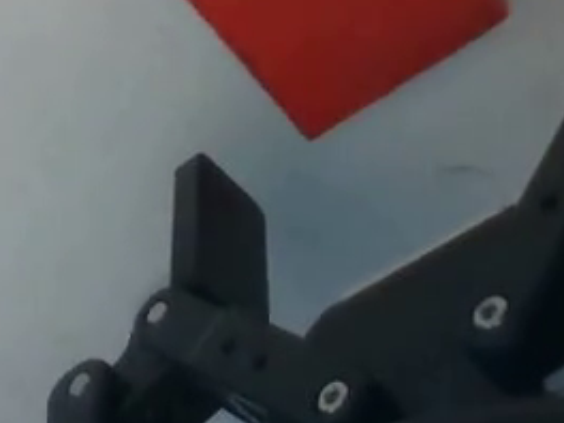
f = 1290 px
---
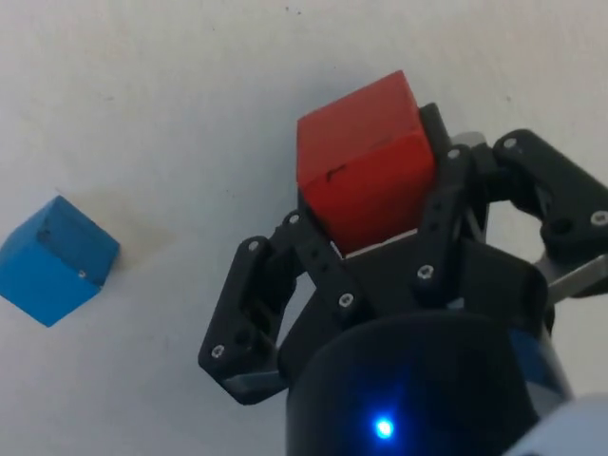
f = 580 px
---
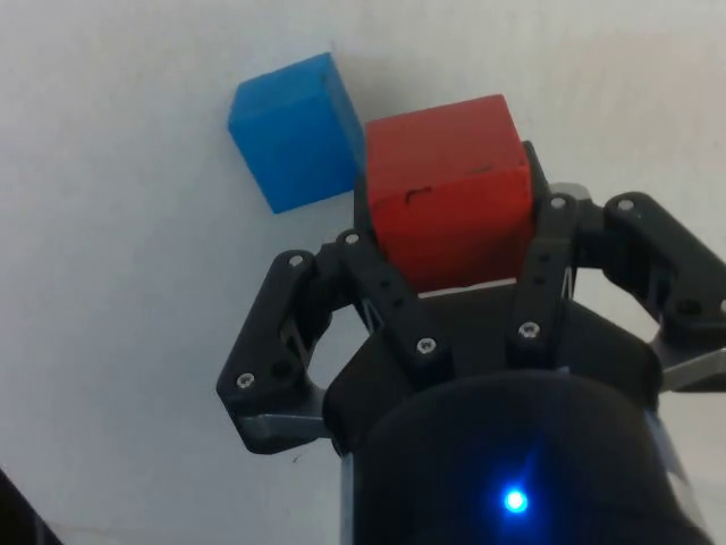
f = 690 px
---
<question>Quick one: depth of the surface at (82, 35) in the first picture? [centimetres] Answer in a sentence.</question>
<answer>The surface at (82, 35) in the first picture is at a depth of 31.7 cm.</answer>
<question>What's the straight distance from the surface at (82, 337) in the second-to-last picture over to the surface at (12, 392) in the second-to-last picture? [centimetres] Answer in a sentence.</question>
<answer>The straight-line distance between the surface at (82, 337) in the second-to-last picture and the surface at (12, 392) in the second-to-last picture is 8.9 cm.</answer>
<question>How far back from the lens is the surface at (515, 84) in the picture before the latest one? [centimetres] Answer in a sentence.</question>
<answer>The surface at (515, 84) in the picture before the latest one sits 33.4 cm from the camera.</answer>
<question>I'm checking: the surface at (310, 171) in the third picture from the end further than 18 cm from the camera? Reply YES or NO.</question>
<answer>YES</answer>
